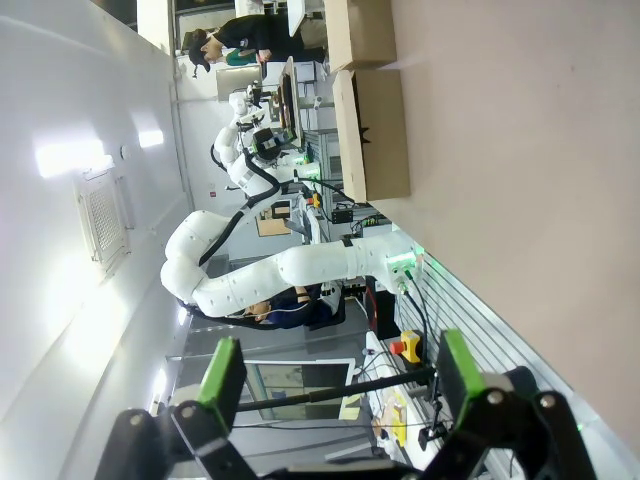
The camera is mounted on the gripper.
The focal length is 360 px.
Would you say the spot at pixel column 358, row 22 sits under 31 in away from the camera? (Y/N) Y
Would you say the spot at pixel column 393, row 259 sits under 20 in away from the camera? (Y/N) N
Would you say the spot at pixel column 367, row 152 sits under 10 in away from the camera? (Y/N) N
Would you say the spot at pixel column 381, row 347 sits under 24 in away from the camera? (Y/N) N
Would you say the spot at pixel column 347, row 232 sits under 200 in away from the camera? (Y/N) Y
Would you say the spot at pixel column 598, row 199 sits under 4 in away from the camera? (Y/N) N
